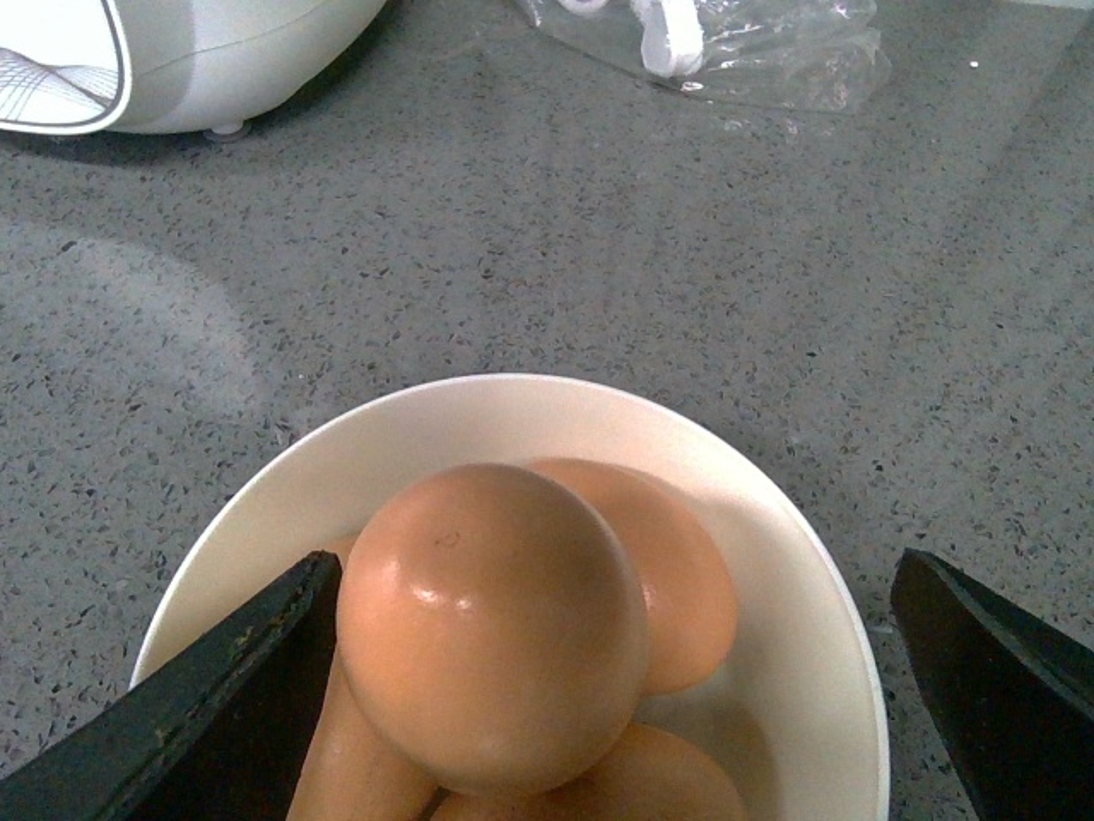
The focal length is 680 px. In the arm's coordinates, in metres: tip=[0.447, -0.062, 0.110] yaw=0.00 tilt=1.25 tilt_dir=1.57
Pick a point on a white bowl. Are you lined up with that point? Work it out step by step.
White bowl: pixel (792, 710)
Where the gripper would land if lowered vertically: (601, 571)
Error right in the picture ≈ 0.034 m
Error up in the picture ≈ -0.011 m
Picture right, in the arm's axes = (cos(yaw), sin(yaw)) = (cos(0.00), sin(0.00)) = (1.000, 0.000)
Picture up, in the arm's axes = (-sin(yaw), cos(yaw)) = (0.000, 1.000)
Move = error right × picture right + error up × picture up = 0.034 × (1.000, 0.000) + (-0.011) × (0.000, 1.000) = (0.034, -0.011) m
New position = tip + move = (0.447, -0.062) + (0.034, -0.011) = (0.481, -0.073) m
Distance to move = √(0.034² + (-0.011)²) = 0.036 m
Lined up (within 0.02 m)? 0.036 ≥ 0.02, so no
